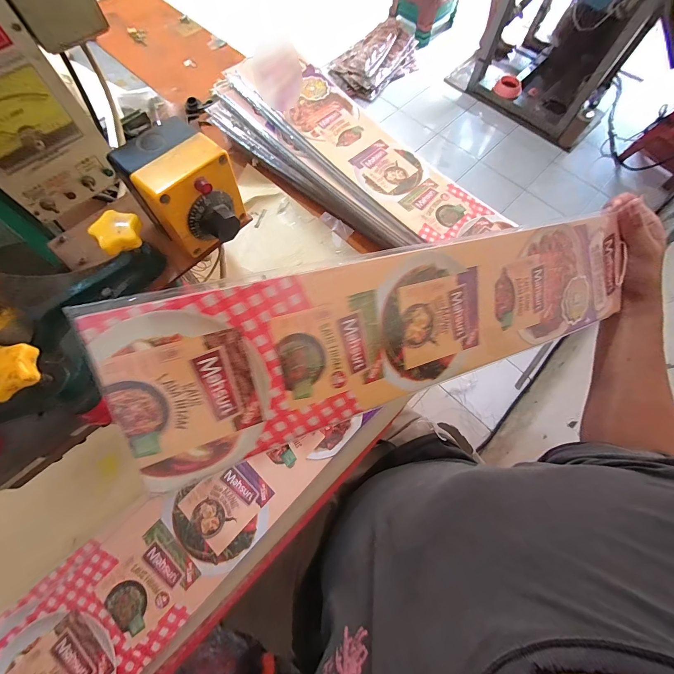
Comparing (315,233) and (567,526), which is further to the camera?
(315,233)

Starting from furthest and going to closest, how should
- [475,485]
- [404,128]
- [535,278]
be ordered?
[404,128], [535,278], [475,485]

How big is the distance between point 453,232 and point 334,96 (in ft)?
1.083

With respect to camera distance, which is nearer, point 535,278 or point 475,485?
point 475,485

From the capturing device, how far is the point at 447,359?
290 millimetres

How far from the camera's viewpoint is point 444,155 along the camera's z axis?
1983 millimetres

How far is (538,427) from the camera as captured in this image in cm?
100.1

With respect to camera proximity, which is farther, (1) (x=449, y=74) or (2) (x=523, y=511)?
(1) (x=449, y=74)

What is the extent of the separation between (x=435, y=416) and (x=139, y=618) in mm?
1094

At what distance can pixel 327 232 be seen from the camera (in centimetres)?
51.2

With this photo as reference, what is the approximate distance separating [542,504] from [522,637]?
86 millimetres

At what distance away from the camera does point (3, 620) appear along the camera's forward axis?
322 millimetres

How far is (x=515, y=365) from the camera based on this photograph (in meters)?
1.361

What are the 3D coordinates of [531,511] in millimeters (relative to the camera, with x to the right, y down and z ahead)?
(140, 125, 219)

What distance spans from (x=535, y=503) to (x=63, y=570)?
1.581 ft

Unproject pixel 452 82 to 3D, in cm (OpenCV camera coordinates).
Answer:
(81.4, -179.3, 215.3)

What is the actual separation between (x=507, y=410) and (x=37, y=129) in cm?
151.1

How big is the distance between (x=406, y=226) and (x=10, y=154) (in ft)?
1.606

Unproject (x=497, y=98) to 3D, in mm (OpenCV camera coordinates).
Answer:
(1074, -1601, 2048)

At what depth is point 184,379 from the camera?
198 millimetres

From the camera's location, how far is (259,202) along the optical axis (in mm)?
530

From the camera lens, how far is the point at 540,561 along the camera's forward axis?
0.619 feet

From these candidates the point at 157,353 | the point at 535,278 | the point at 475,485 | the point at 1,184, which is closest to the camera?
the point at 157,353
